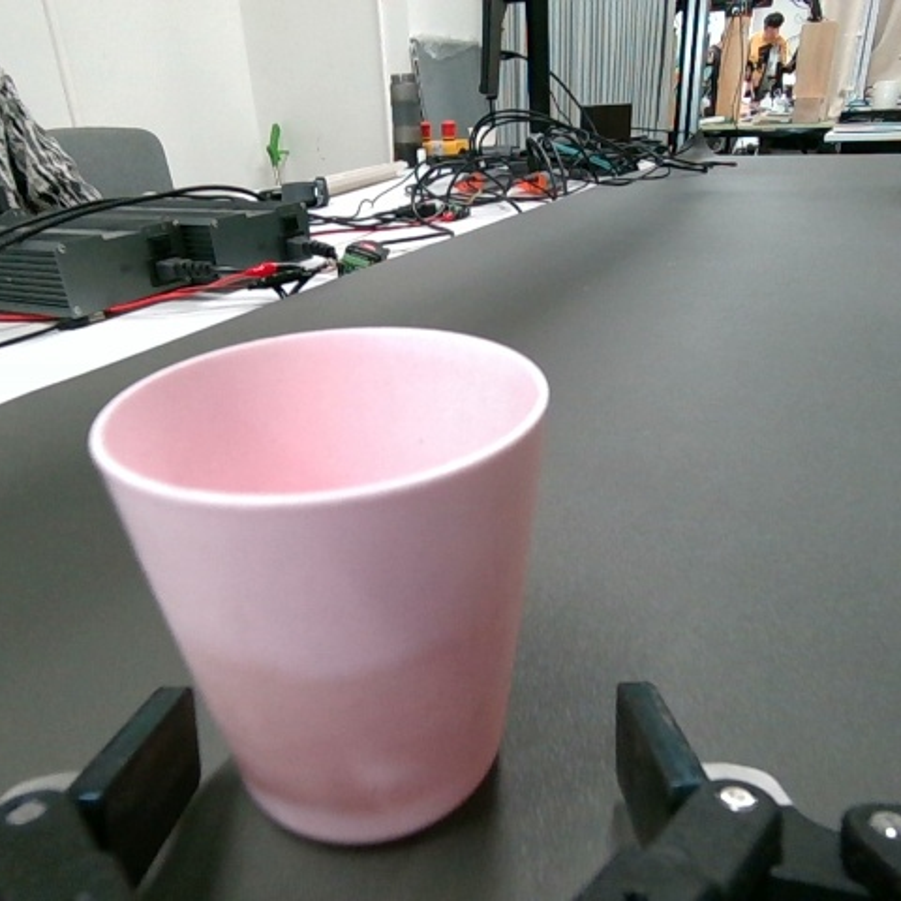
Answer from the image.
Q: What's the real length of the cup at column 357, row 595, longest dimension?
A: about 9.8 centimeters
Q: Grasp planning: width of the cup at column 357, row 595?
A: about 6.4 centimeters
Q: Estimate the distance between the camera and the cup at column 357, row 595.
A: about 10.2 centimeters
